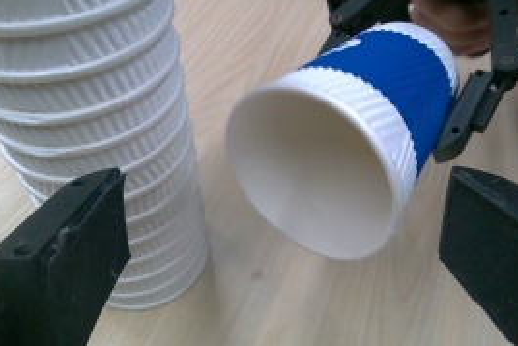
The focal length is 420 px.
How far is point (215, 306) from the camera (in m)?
0.229
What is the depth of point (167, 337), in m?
0.217
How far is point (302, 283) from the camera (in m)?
0.238
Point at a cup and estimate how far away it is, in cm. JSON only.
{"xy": [333, 130], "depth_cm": 14.9}
